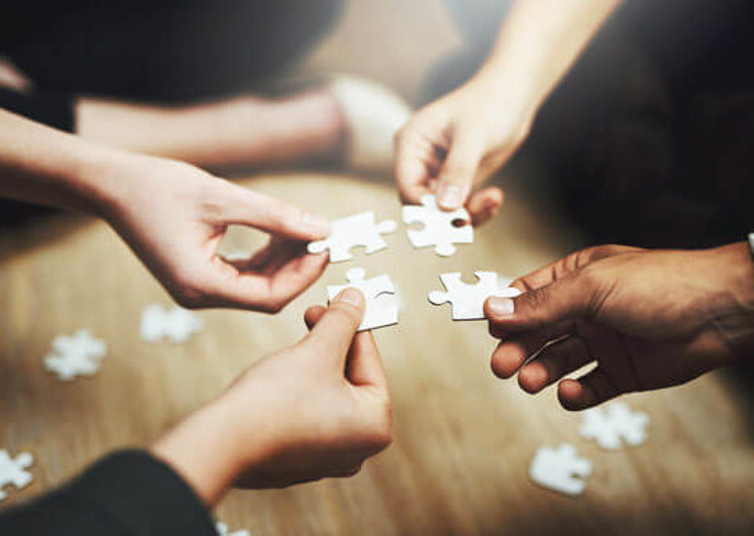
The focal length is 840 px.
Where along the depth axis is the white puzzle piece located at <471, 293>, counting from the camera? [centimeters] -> 42.8
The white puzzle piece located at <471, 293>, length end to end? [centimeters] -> 4.6
